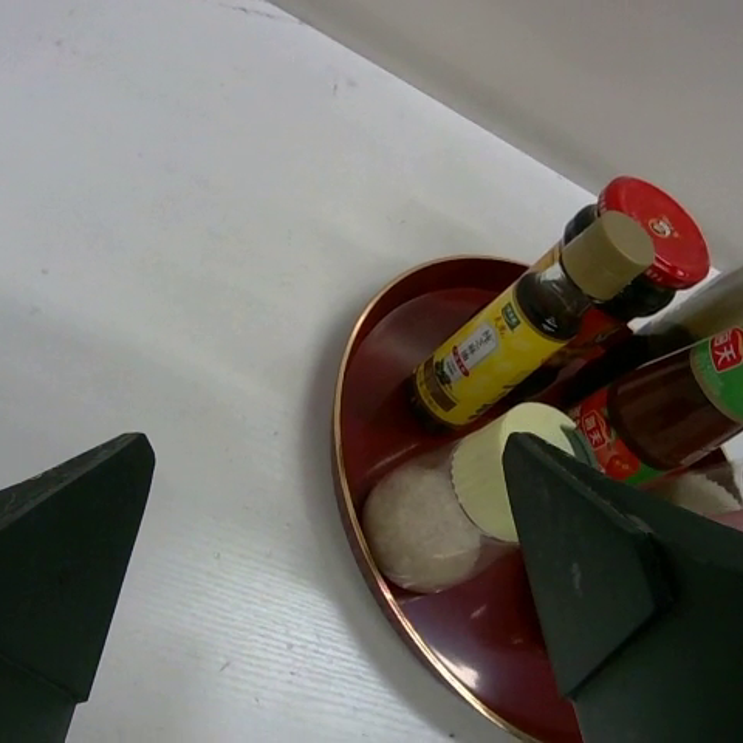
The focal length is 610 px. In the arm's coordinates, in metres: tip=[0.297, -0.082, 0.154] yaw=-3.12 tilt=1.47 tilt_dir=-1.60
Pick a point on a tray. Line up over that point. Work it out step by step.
Tray: at (474, 633)
Where the gripper would land: (187, 585)
Gap right in the picture: about 0.143 m
Gap up in the picture: about -0.009 m
Picture right, in the arm's axes = (cos(yaw), sin(yaw)) = (cos(-3.12), sin(-3.12)) = (-1.000, -0.022)
Picture up, in the arm's axes = (-sin(yaw), cos(yaw)) = (0.022, -1.000)
Move = gap right * picture right + gap up * picture up = 0.143 * (-1.000, -0.022) + (-0.009) * (0.022, -1.000) = (-0.143, 0.006) m
Target = tip + move = (0.297, -0.082) + (-0.143, 0.006) = (0.154, -0.076) m
Distance to move = sqrt((-0.143)^2 + 0.006^2) = 0.143 m
Lined up before moving (within 0.02 m)? 0.143 >= 0.02, so no
